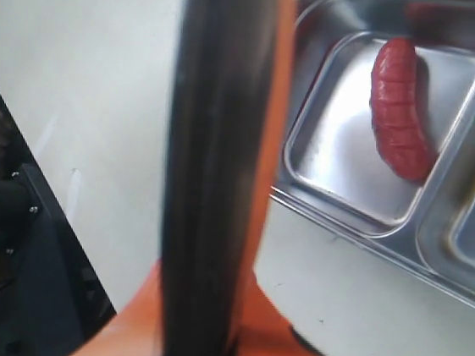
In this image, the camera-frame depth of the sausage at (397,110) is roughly 27.0 centimeters.
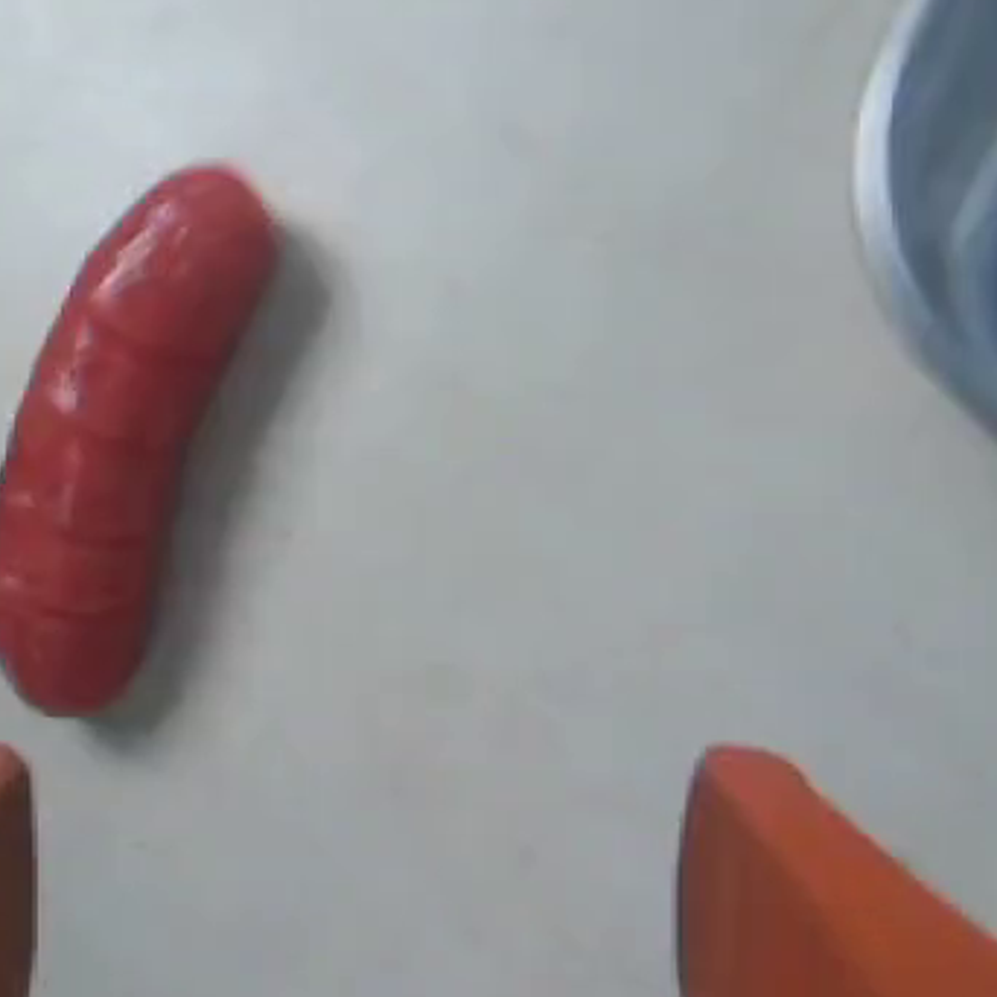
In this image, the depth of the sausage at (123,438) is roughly 22.9 centimeters.
